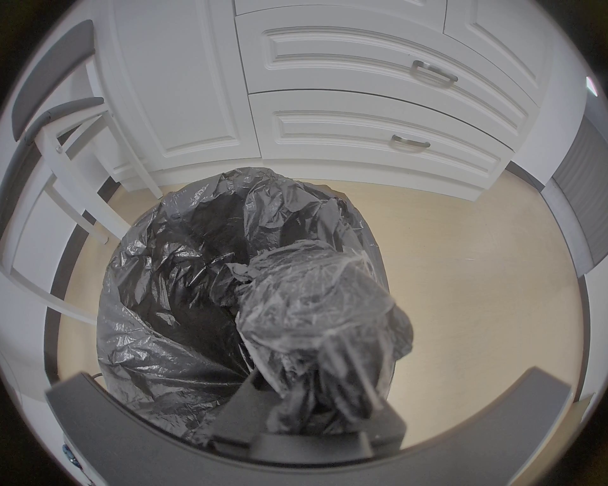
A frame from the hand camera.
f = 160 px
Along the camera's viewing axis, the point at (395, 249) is 37.0cm out.
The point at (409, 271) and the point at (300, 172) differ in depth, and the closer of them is the point at (409, 271).
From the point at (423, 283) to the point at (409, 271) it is 4.3cm.
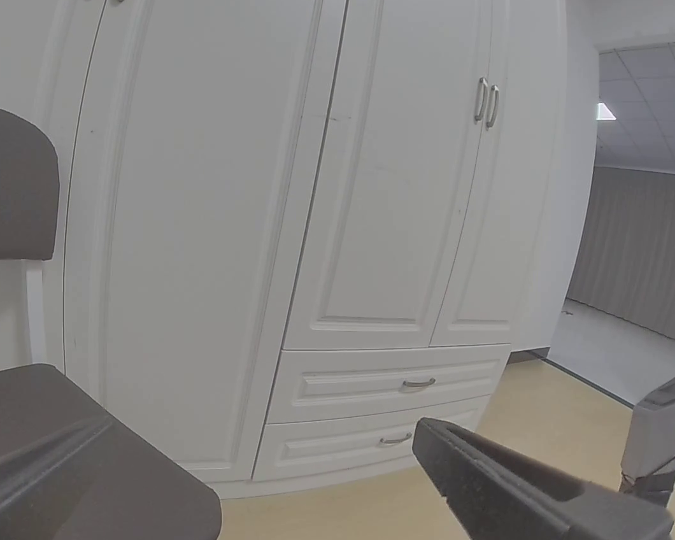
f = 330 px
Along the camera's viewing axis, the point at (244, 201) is 51.9cm out.
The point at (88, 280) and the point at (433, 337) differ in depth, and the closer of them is the point at (88, 280).
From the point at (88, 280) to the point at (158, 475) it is 33.1cm.
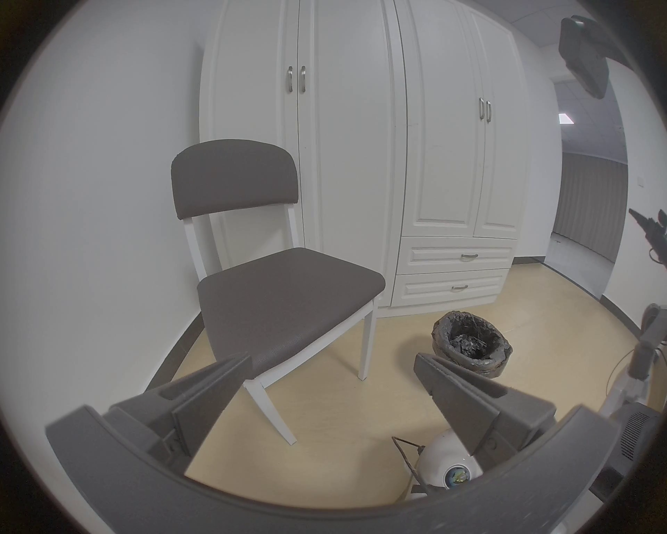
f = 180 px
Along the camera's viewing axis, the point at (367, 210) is 67.1cm out.
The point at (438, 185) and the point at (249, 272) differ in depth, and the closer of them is the point at (249, 272).
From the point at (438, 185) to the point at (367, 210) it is 32.1cm.
